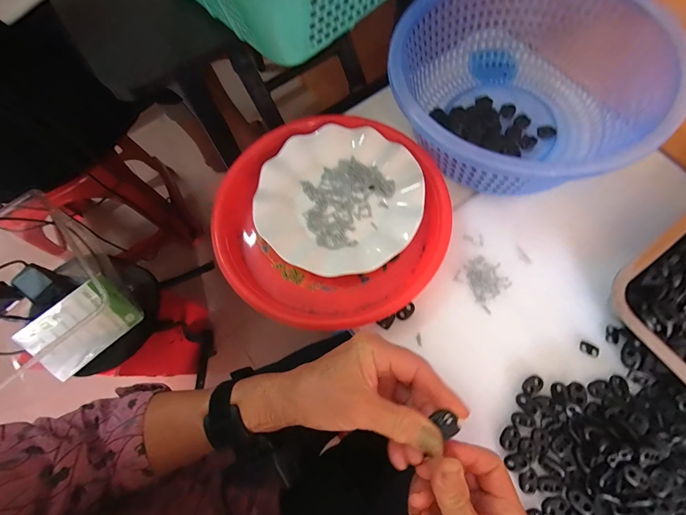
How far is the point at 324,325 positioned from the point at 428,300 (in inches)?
4.48

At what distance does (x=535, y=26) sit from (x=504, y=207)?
238 millimetres

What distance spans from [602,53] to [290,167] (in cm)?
38.3

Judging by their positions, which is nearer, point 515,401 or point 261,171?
point 515,401

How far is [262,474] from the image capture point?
28.6cm

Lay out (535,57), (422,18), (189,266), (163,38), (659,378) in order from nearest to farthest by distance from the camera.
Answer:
1. (659,378)
2. (422,18)
3. (535,57)
4. (163,38)
5. (189,266)

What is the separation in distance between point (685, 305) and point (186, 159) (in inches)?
62.98

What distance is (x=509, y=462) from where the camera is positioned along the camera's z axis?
303 millimetres

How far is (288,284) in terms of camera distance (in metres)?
0.367

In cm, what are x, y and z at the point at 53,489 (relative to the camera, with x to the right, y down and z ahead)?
(-21.0, 16.8, 24.3)

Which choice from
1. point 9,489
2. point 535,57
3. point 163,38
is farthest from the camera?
point 163,38

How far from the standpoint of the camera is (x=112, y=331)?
655 millimetres

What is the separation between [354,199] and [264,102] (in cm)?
29.1

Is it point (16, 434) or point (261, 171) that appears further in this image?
point (261, 171)

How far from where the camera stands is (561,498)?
0.962ft

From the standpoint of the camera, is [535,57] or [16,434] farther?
[535,57]

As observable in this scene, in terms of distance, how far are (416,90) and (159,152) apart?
4.253 feet

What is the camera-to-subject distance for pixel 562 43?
41.6 cm

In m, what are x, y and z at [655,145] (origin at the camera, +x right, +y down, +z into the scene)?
(0.264, -0.095, 0.282)

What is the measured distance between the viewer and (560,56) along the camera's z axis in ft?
1.397

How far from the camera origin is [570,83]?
427 millimetres

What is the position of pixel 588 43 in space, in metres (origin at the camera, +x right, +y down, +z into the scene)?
(0.291, -0.253, 0.396)

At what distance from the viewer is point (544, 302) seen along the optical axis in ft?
1.148
